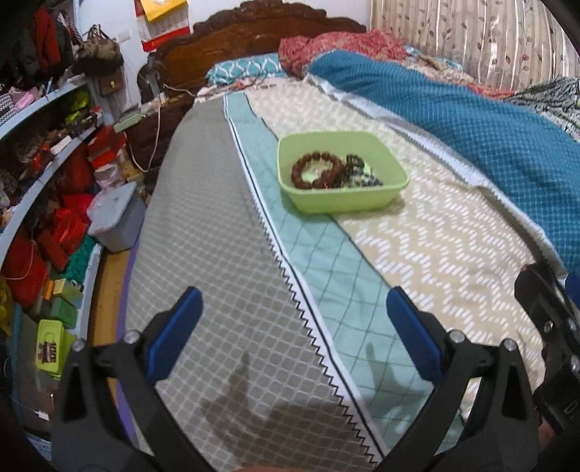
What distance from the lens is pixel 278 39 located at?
113.7 cm

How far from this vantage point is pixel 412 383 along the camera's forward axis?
138 millimetres

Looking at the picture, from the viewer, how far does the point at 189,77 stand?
3.705ft

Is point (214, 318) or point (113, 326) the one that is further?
point (113, 326)

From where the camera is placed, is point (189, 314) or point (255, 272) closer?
point (189, 314)

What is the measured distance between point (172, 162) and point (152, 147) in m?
0.91

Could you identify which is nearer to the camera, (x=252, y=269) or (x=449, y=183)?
(x=252, y=269)

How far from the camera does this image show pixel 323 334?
18.1 cm

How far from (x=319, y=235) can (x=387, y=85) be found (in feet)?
1.72

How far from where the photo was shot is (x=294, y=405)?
0.14 m

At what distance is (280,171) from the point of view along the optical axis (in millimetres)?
290

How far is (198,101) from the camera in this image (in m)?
0.85

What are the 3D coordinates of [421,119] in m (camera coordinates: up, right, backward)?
(0.249, 0.289, -0.397)

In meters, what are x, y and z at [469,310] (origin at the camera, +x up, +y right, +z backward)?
(-0.084, 0.187, -0.172)

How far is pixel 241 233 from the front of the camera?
0.899 feet

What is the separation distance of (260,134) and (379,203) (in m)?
0.34

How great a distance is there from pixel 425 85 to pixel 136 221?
1.40m

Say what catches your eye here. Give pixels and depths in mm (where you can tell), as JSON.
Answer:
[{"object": "wooden headboard", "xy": [253, 32]}, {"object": "brown beaded bracelet", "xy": [315, 170]}, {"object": "light green plastic bin", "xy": [394, 170], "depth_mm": 296}, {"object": "grey box", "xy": [116, 214], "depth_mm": 872}]
